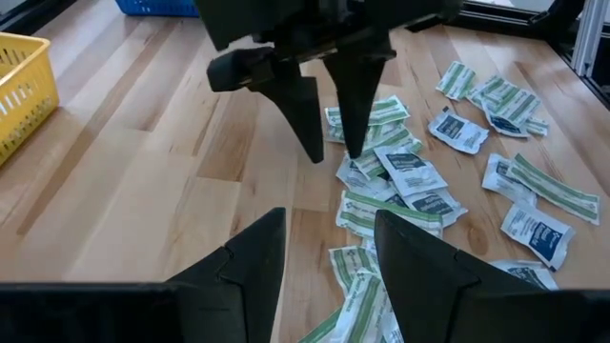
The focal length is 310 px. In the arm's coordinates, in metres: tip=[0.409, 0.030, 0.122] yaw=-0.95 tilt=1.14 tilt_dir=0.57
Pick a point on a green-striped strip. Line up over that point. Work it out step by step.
Green-striped strip: at (325, 328)
Going straight down, the gripper lands at: (302, 336)
Gap right in the image ≈ 0.013 m
Gap up in the image ≈ 0.005 m
Image right, in the arm's axes = (cos(yaw), sin(yaw)) = (cos(-0.95), sin(-0.95)) = (0.582, -0.813)
Image up, in the arm's axes = (-sin(yaw), cos(yaw)) = (0.813, 0.582)
Move = gap right × image right + gap up × image up = 0.013 × (0.582, -0.813) + 0.005 × (0.813, 0.582) = (0.012, -0.008) m
New position = tip + move = (0.409, 0.030) + (0.012, -0.008) = (0.421, 0.022) m
Distance to move = √(0.012² + (-0.008)²) = 0.014 m
Lined up before moving (within 0.02 m)? 0.014 < 0.02, so yes
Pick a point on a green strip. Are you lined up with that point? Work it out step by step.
Green strip: at (524, 163)
Going straight down, the gripper lands at: (302, 336)
Gap right in the image ≈ 0.221 m
Gap up in the image ≈ 0.163 m
Image right, in the arm's axes = (cos(yaw), sin(yaw)) = (cos(-0.95), sin(-0.95)) = (0.582, -0.813)
Image up, in the arm's axes = (-sin(yaw), cos(yaw)) = (0.813, 0.582)
Move = gap right × image right + gap up × image up = 0.221 × (0.582, -0.813) + 0.163 × (0.813, 0.582) = (0.261, -0.085) m
New position = tip + move = (0.409, 0.030) + (0.261, -0.085) = (0.670, -0.055) m
Distance to move = √(0.261² + (-0.085)²) = 0.274 m
Lined up (within 0.02 m)? 0.274 ≥ 0.02, so no
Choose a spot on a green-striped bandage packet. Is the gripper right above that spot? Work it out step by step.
Green-striped bandage packet: at (454, 85)
Going straight down, the gripper lands at: (302, 336)
Gap right in the image ≈ 0.189 m
Gap up in the image ≈ 0.297 m
Image right, in the arm's axes = (cos(yaw), sin(yaw)) = (cos(-0.95), sin(-0.95)) = (0.582, -0.813)
Image up, in the arm's axes = (-sin(yaw), cos(yaw)) = (0.813, 0.582)
Move = gap right × image right + gap up × image up = 0.189 × (0.582, -0.813) + 0.297 × (0.813, 0.582) = (0.351, 0.019) m
New position = tip + move = (0.409, 0.030) + (0.351, 0.019) = (0.760, 0.049) m
Distance to move = √(0.351² + 0.019²) = 0.352 m
Lined up (within 0.02 m)? 0.352 ≥ 0.02, so no
